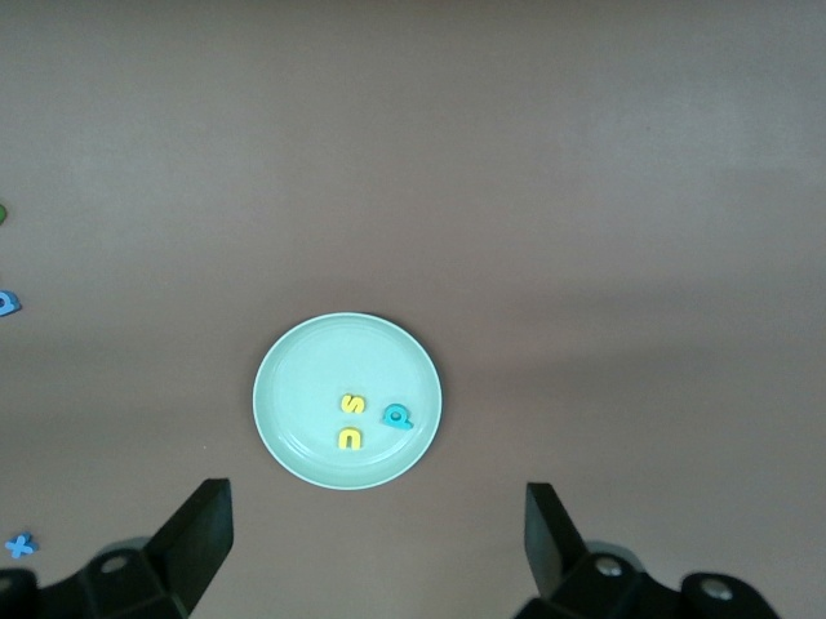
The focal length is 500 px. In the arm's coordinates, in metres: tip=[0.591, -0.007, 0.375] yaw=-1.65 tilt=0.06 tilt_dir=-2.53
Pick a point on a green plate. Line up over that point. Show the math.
Green plate: at (300, 387)
Spot straight below the gripper: (389, 311)
Gap right in the picture ≈ -0.099 m
Gap up in the picture ≈ -0.081 m
Picture right, in the arm's axes = (cos(yaw), sin(yaw)) = (cos(-1.65), sin(-1.65)) = (-0.079, -0.997)
Picture up, in the arm's axes = (-sin(yaw), cos(yaw)) = (0.997, -0.079)
Move = gap right × picture right + gap up × picture up = -0.099 × (-0.079, -0.997) + (-0.081) × (0.997, -0.079) = (-0.073, 0.105) m
Goal = tip + move = (0.591, -0.007) + (-0.073, 0.105) = (0.518, 0.098) m
Distance to move = √((-0.073)² + 0.105²) = 0.128 m
Lined up before the move (within 0.02 m)? 0.128 ≥ 0.02, so no
